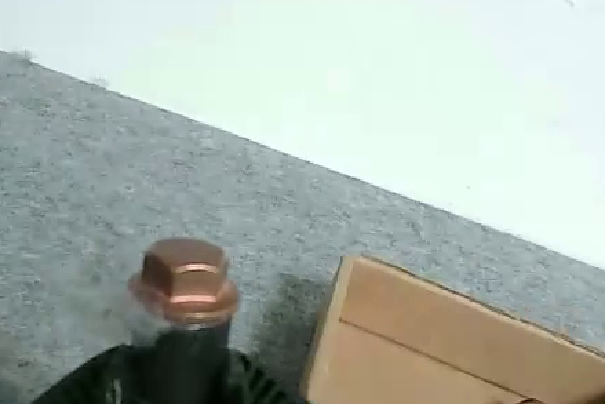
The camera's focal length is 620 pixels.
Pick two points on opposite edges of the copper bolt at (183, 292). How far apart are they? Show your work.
Actual size ≈ 1.8 cm
Edges: (167, 322), (212, 244)
Apparent size = √((212 - 167)² + (322 - 244)²) = 90 px
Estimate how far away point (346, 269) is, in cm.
28.9
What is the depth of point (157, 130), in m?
0.435
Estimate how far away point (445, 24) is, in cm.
38.9
